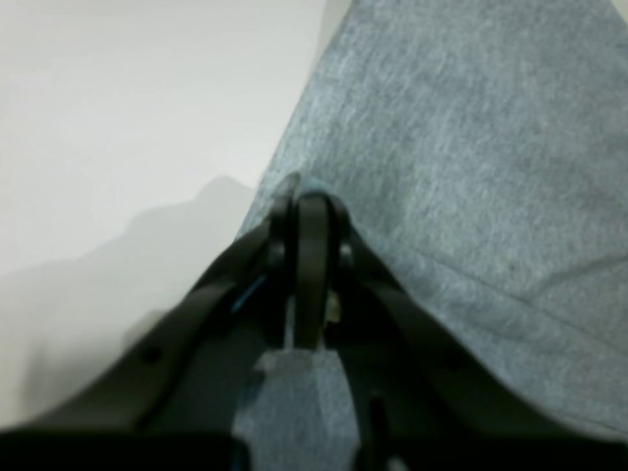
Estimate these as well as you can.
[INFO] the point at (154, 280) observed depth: 12.1 centimeters.
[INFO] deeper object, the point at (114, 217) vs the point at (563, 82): The point at (563, 82).
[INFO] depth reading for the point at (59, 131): 11.0 centimeters.
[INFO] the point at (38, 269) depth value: 10.8 centimeters.
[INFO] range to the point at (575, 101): 21.5 centimeters.
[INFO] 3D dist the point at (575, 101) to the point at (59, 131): 26.4 centimeters.
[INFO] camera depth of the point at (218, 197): 13.0 centimeters.
